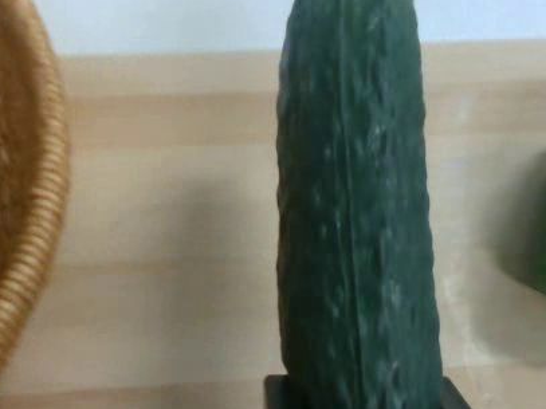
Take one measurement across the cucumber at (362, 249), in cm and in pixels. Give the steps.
Actual span ~ 3.1 cm
Edges: (277, 255), (431, 245)
Span in the image = sqrt((431 - 277)**2 + (255 - 245)**2) = 154 px
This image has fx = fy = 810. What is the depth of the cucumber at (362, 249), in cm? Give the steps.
Depth = focal length * actual span / span in the image = 810 * 3.1 / 154 = 16.3 cm
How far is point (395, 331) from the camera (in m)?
0.150
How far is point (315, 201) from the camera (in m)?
0.159
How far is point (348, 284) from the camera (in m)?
0.153
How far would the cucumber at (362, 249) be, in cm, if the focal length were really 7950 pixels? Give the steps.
Depth = focal length * actual span / span in the image = 7950 * 3.1 / 154 = 160.0 cm
